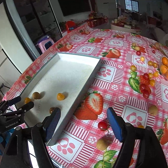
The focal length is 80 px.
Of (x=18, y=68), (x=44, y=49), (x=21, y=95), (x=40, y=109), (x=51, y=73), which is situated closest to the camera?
(x=40, y=109)

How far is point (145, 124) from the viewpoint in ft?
0.438

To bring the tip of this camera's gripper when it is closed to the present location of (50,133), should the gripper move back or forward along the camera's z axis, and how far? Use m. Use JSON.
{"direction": "back", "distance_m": 0.056}

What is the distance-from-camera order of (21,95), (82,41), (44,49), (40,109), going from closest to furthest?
(40,109) → (21,95) → (82,41) → (44,49)

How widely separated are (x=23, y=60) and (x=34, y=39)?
0.623 m

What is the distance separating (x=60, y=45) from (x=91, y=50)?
18.3cm

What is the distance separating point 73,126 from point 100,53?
0.993ft

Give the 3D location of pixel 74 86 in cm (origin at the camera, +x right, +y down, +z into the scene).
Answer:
(-3.0, 0.6, 23.9)

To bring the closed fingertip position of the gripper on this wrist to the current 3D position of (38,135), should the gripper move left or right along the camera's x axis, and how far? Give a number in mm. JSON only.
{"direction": "left", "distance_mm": 43}

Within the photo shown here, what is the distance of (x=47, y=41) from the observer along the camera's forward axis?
118.7 cm

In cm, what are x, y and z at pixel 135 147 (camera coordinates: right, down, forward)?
(11.9, 14.2, 10.8)

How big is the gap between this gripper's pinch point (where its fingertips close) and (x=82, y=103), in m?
0.078

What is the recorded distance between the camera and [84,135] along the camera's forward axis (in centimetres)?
15.4

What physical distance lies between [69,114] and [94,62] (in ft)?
0.620

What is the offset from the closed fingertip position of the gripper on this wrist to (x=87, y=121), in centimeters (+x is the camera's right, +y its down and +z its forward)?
(0.8, 4.6, 4.6)

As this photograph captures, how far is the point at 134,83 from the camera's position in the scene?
208 millimetres

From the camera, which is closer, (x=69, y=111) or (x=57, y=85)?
(x=69, y=111)

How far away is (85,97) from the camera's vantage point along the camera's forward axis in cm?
21.4

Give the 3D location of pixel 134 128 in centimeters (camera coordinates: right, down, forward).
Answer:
(5.4, 4.6, 6.1)

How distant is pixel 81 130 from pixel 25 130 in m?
0.132

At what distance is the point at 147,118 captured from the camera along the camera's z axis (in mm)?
140

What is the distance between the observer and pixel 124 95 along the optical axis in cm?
19.4

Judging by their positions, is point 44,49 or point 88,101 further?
point 44,49

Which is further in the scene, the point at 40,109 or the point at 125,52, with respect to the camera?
the point at 125,52

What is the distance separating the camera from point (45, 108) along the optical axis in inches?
8.25

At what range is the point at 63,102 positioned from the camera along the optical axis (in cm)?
21.2

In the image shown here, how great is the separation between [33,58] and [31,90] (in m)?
1.175
